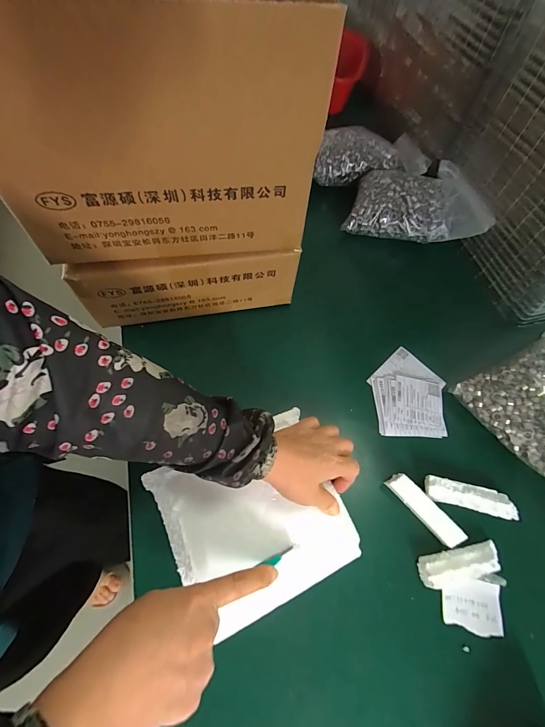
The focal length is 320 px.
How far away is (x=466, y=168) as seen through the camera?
526 mm

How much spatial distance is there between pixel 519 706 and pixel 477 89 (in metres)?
0.774

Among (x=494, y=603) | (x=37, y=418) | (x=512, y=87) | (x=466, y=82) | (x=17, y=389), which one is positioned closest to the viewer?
(x=17, y=389)

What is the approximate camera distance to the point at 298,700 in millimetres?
299

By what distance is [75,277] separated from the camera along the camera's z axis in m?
0.348

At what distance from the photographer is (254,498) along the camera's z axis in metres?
0.342

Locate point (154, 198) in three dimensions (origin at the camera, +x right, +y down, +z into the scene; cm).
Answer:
(-10.1, -14.2, 27.8)

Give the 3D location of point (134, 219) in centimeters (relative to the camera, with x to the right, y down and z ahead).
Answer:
(-12.5, -13.0, 29.3)

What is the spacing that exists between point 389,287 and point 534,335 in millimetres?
239

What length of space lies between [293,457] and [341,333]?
1.373ft

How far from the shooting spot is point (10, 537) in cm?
31.3

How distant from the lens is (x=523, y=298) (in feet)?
1.601

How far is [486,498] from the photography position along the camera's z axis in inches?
14.24

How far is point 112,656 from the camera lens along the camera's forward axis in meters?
0.190

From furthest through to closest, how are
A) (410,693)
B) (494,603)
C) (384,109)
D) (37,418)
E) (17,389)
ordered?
(384,109), (494,603), (410,693), (37,418), (17,389)

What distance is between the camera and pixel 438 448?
41.9cm

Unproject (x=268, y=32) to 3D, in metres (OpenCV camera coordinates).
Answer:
(-0.003, -0.199, 0.195)

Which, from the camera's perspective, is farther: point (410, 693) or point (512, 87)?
point (512, 87)

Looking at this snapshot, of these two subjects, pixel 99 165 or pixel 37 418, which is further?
pixel 99 165

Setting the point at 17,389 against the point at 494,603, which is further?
the point at 494,603

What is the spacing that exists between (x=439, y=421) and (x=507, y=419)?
7.6 centimetres

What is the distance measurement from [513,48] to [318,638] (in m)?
0.748

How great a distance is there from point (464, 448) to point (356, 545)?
0.198 m
